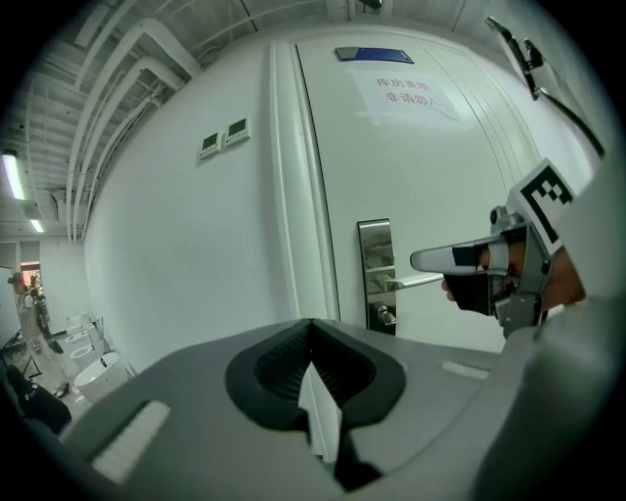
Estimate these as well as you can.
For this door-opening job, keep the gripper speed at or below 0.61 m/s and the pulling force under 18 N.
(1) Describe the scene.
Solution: A fisheye view shows a pale door with a metal handle, set in a white wall, with a gripper device reaching in from the right. Pipes and ducts run along the ceiling at the upper left. Further back on the left are a person and some white fixtures.
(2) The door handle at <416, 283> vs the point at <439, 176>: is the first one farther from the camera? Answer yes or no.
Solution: No
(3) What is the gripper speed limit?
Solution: The gripper speed limit is 0.61 m/s.
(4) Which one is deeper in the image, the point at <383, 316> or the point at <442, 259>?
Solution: The point at <383, 316>, it's more distant.
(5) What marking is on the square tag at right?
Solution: It has a black and white blocky pattern, like a fiducial marker.
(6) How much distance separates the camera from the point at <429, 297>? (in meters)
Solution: Around 0.271 meters.
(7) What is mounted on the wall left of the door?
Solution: Two small white panels with screens are mounted on the wall to the left of the door.
